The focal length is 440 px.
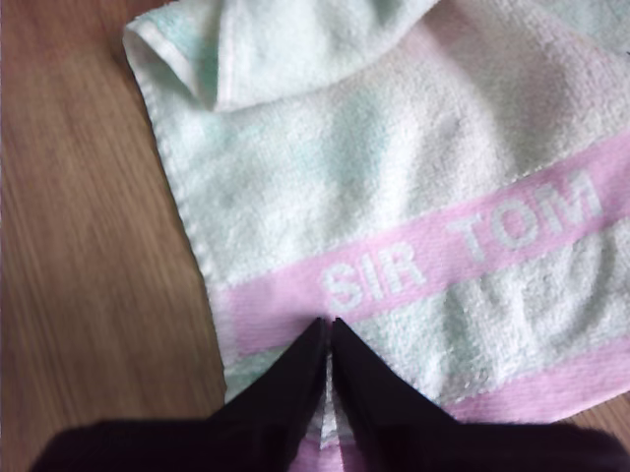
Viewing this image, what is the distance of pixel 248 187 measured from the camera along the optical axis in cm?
14.6

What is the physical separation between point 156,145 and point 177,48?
0.109 feet

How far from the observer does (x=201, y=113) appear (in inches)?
6.15

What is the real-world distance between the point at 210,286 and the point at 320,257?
36 millimetres

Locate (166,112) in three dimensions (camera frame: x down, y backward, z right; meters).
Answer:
(-0.045, -0.159, -0.055)

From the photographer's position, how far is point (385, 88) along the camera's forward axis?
0.483ft

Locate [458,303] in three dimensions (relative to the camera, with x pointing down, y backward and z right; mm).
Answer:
(19, -129, 39)

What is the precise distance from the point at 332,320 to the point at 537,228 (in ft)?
0.216

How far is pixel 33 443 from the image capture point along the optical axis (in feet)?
0.441

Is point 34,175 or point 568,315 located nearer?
point 568,315

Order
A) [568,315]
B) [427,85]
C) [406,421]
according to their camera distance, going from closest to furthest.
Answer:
[406,421] < [568,315] < [427,85]

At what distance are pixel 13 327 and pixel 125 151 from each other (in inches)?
2.69

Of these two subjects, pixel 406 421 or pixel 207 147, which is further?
pixel 207 147

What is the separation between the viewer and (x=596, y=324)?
0.123 m

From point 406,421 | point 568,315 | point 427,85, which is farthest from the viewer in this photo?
point 427,85

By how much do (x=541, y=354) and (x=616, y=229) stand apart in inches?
1.67

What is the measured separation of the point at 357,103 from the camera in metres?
0.147

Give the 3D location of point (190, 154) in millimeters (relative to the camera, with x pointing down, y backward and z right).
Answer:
(-29, -153, -45)

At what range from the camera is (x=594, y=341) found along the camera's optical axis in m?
0.122

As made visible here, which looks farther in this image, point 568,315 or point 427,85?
point 427,85

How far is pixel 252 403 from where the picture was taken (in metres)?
0.083

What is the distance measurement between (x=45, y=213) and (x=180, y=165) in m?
0.050

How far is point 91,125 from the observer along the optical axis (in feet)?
0.532
